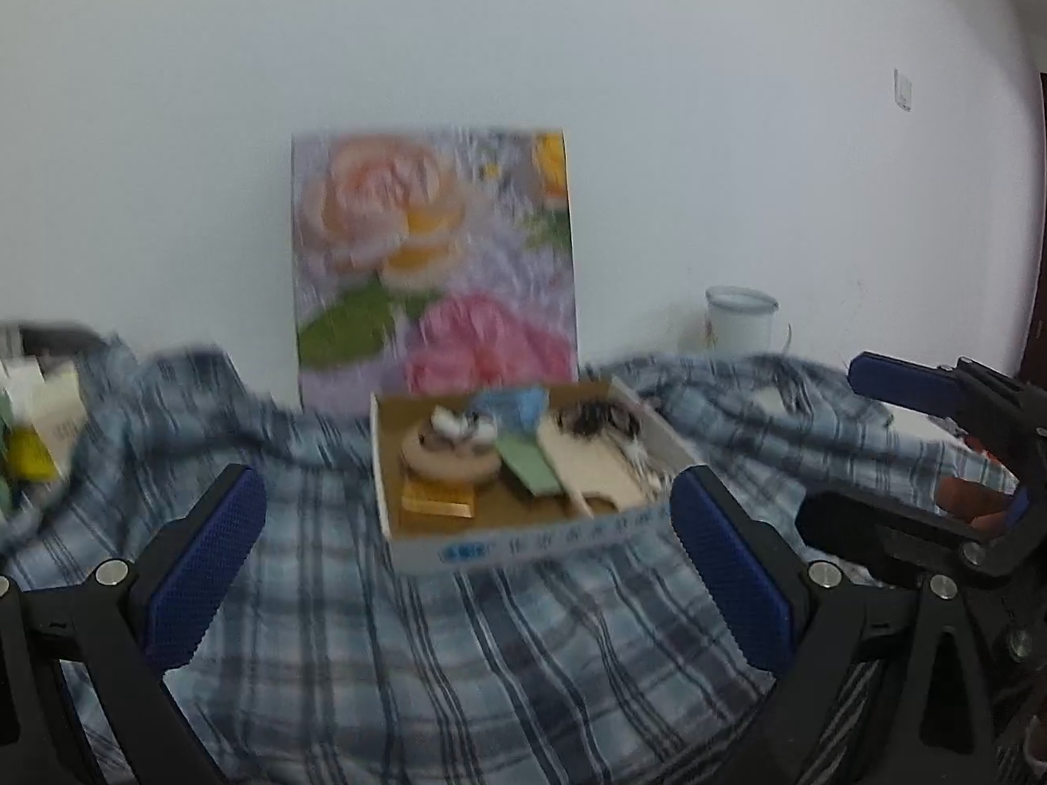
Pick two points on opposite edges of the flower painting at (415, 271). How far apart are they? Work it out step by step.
Real span ≈ 29.3 cm
Edge pixels: (296, 275), (571, 267)
Span in the image = √((571 - 296)² + (275 - 267)²) = 275 px
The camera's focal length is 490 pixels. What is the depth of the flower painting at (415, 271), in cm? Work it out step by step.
Distance from the camera = focal length · real span / span in the image = 490 · 29.3 / 275 = 52.2 cm
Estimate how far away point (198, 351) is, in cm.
44.9
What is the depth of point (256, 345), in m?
0.55
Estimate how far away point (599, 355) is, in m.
0.67
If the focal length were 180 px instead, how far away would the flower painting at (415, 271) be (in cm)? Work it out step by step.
Distance from the camera = focal length · real span / span in the image = 180 · 29.3 / 275 = 19.2 cm
